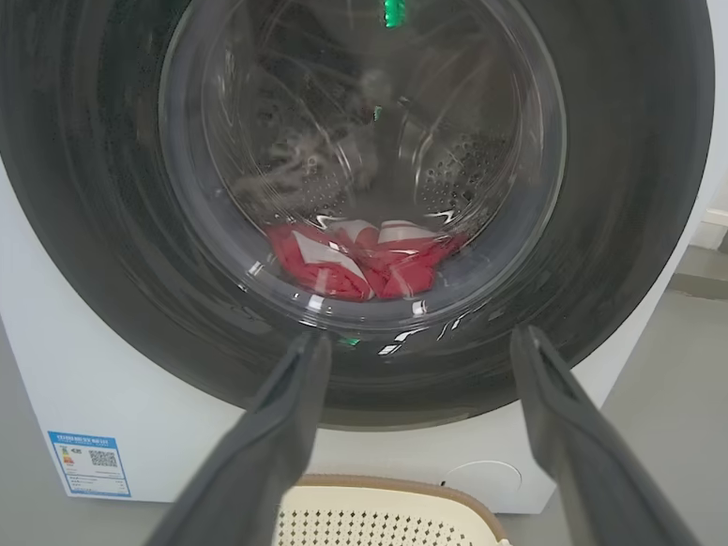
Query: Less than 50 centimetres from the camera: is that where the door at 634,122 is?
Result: Yes.
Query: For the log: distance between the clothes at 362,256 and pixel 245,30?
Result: 220 millimetres.
